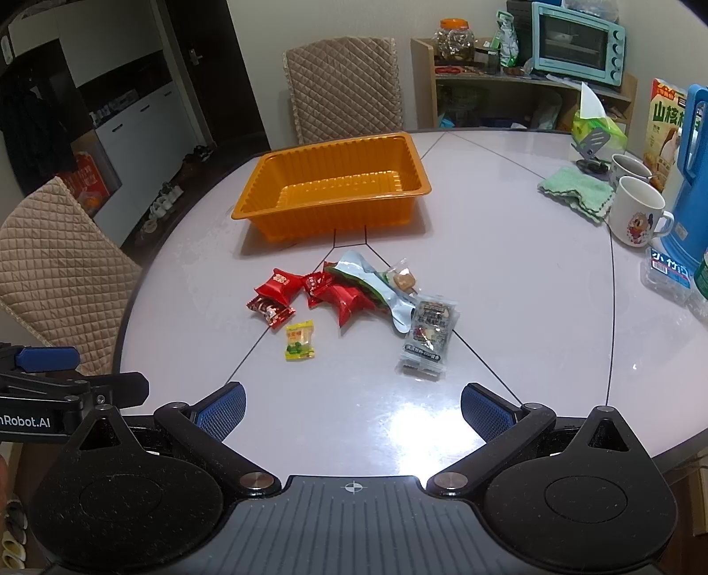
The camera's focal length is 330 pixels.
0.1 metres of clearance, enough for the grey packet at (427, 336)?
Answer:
Yes.
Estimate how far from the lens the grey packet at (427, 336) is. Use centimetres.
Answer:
31.7 centimetres.
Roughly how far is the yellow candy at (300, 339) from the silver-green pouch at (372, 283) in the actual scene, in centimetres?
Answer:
9.8 centimetres.
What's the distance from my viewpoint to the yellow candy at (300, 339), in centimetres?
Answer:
35.1 centimetres.
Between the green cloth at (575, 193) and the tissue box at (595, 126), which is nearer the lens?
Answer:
The green cloth.
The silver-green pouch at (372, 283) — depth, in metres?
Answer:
0.354 metres.
